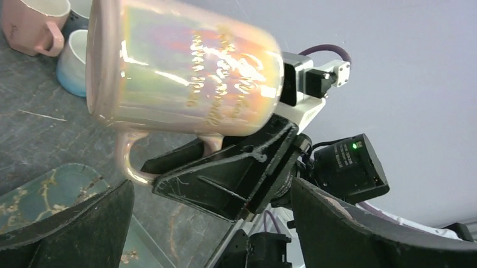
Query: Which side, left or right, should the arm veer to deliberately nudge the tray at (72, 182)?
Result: left
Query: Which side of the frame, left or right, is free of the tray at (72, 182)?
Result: right
